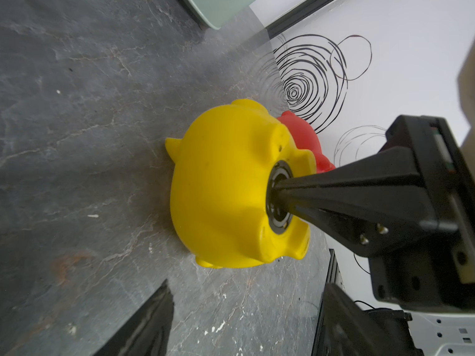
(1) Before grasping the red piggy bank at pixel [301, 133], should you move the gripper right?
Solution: yes
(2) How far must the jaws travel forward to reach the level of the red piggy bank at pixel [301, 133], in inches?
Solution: The forward offset of the red piggy bank at pixel [301, 133] from the gripper's fingertips along the tool axis is 8.1 inches.
